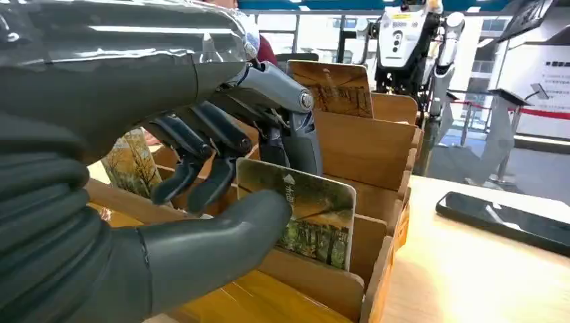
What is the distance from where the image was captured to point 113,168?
180mm

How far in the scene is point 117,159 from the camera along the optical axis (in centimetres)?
17.4

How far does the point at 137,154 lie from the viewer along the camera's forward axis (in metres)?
0.17

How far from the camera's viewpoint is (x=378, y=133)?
214 mm

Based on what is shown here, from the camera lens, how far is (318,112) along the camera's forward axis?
0.23 meters

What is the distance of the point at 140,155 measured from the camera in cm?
16.5
